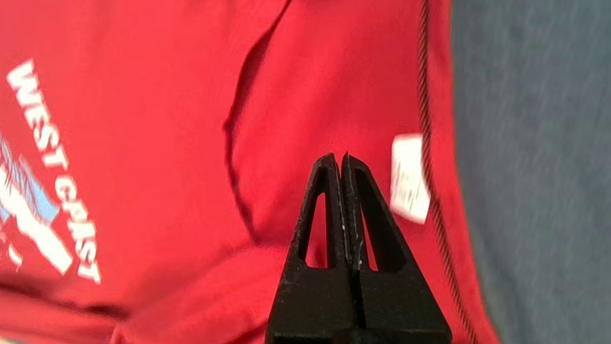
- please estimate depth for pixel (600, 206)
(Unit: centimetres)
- 13 centimetres.
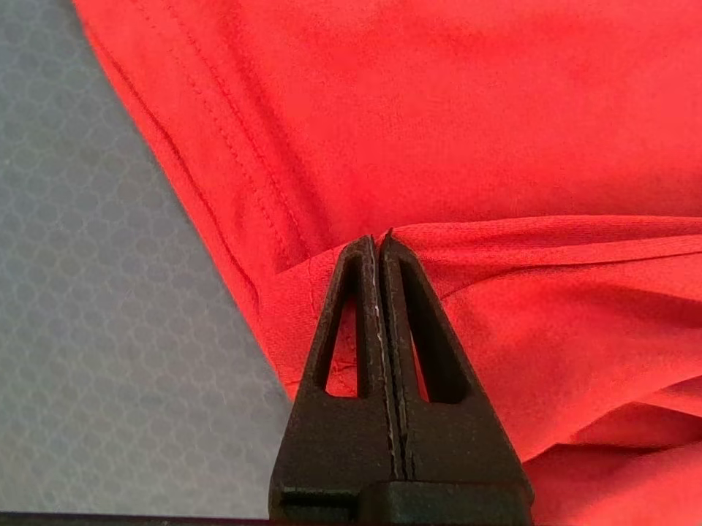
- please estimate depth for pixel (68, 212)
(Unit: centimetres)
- 15 centimetres.
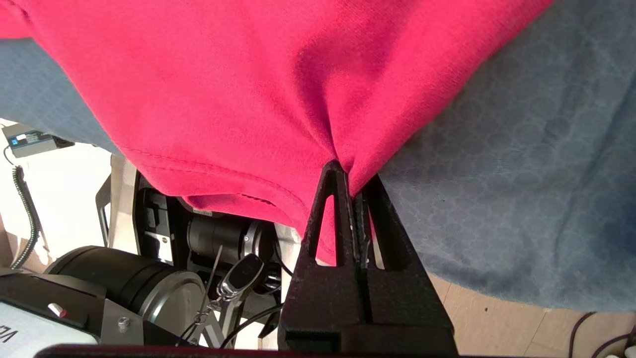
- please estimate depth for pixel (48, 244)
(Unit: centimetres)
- 121 centimetres.
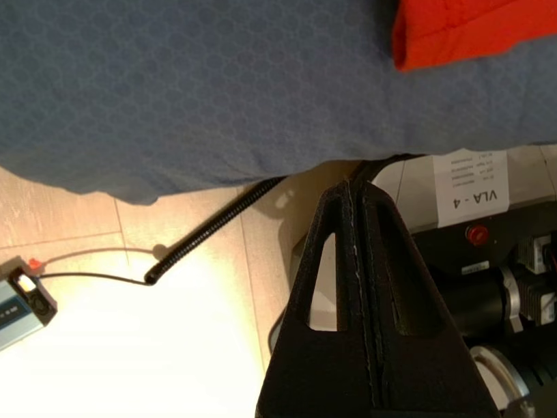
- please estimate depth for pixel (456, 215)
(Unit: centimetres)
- 56 centimetres.
